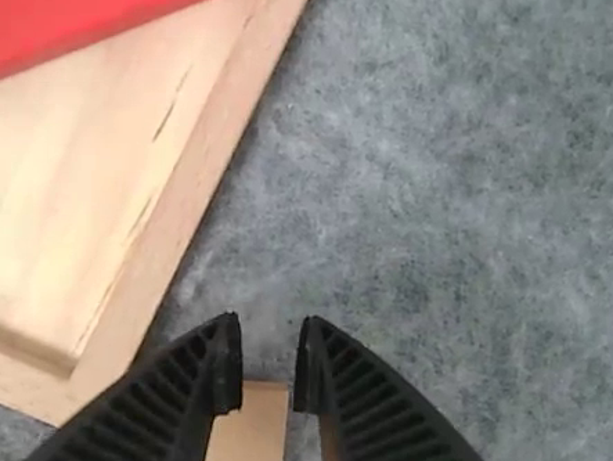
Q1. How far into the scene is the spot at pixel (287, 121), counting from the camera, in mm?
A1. Roughly 146 mm.

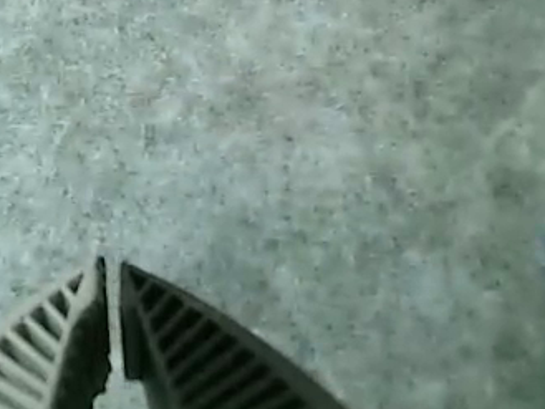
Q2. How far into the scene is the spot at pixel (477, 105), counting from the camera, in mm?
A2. Roughly 159 mm.

